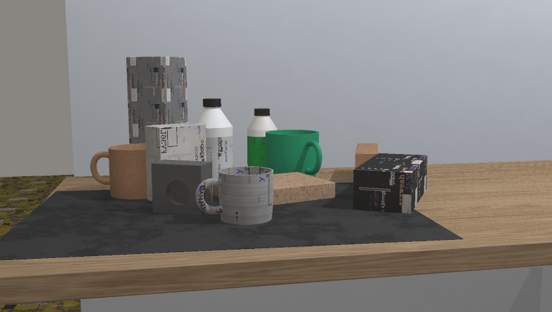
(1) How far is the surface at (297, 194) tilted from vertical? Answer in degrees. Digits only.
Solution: 0
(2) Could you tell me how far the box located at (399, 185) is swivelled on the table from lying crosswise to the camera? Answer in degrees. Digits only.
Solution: 69
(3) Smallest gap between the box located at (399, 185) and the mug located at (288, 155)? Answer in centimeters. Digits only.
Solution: 9.1
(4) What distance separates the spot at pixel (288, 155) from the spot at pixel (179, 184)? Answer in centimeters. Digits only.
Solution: 26.4
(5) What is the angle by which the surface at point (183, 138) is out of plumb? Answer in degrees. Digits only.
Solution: 0
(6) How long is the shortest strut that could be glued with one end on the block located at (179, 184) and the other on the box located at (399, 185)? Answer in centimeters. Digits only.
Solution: 19.7
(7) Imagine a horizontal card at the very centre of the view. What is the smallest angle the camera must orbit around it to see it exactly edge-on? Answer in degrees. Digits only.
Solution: 8
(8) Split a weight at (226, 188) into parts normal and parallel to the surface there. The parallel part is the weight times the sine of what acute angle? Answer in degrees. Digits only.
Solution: 89
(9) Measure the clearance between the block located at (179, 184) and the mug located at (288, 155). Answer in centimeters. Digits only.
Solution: 22.5
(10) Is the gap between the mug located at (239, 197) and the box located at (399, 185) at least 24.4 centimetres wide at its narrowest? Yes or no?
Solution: no
